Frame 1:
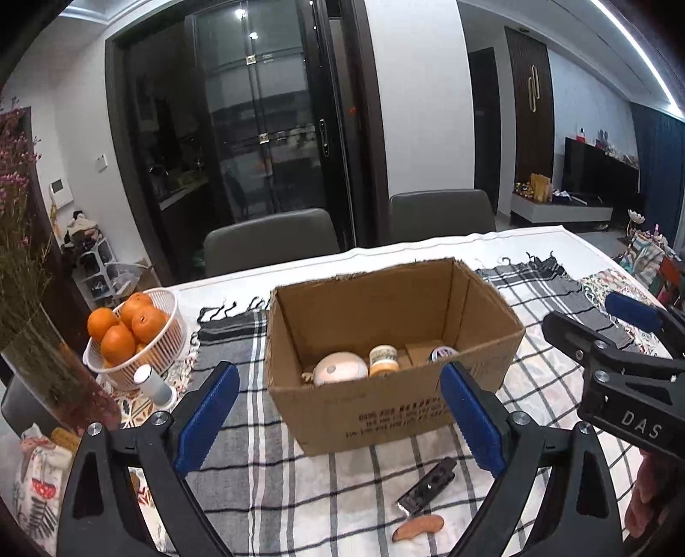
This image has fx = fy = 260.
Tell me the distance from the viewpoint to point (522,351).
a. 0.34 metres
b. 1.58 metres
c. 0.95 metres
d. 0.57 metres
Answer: a. 0.34 metres
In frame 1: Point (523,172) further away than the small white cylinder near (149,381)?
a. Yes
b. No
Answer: a. Yes
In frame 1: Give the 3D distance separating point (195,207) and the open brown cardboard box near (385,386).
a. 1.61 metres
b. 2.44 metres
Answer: b. 2.44 metres
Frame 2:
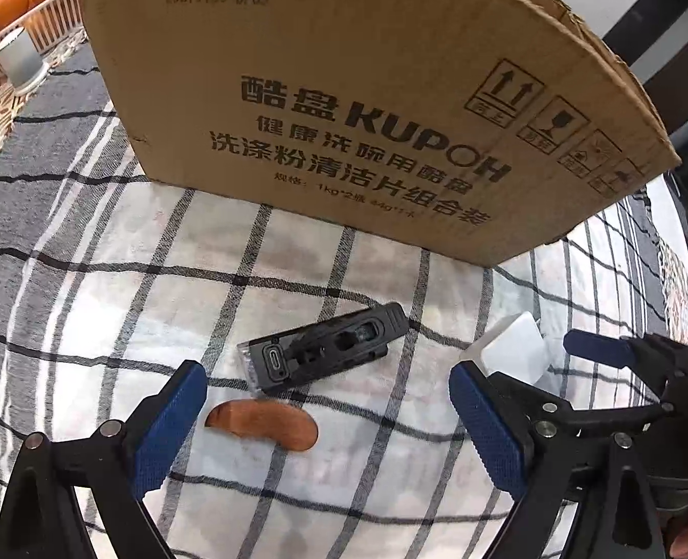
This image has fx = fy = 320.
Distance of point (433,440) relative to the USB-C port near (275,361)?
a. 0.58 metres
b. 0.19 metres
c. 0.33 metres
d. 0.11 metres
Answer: d. 0.11 metres
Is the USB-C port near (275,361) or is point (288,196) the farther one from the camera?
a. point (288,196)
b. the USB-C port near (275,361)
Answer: a. point (288,196)
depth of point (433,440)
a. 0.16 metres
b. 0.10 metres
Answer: a. 0.16 metres
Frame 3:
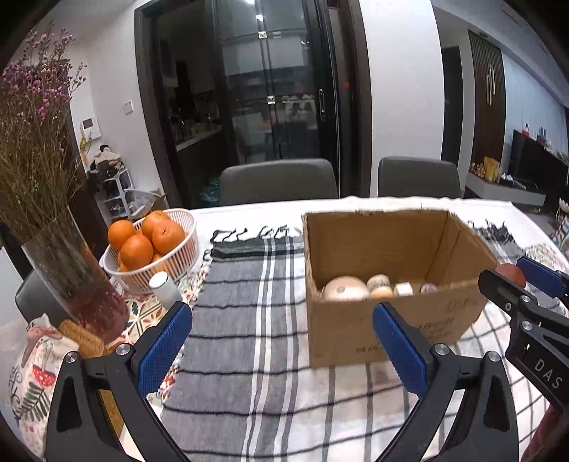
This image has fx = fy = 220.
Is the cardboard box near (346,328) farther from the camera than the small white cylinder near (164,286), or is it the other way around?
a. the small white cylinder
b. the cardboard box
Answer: a. the small white cylinder
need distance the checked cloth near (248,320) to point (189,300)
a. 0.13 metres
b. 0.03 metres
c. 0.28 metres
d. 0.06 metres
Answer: a. 0.13 metres
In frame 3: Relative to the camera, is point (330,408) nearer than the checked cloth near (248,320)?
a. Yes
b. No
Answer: a. Yes
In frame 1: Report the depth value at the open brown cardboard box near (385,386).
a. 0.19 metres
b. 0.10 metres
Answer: a. 0.19 metres
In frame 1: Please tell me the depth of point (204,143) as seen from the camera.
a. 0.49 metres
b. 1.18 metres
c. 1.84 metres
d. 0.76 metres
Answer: b. 1.18 metres
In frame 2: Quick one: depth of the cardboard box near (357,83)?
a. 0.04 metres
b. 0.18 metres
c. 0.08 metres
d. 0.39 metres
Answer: c. 0.08 metres
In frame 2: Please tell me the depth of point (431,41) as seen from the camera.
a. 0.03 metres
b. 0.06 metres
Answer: b. 0.06 metres
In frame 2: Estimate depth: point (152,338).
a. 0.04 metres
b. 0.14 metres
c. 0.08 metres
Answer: b. 0.14 metres
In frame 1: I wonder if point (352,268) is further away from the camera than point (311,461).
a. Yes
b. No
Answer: a. Yes
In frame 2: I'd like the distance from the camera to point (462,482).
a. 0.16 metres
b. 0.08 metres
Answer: a. 0.16 metres
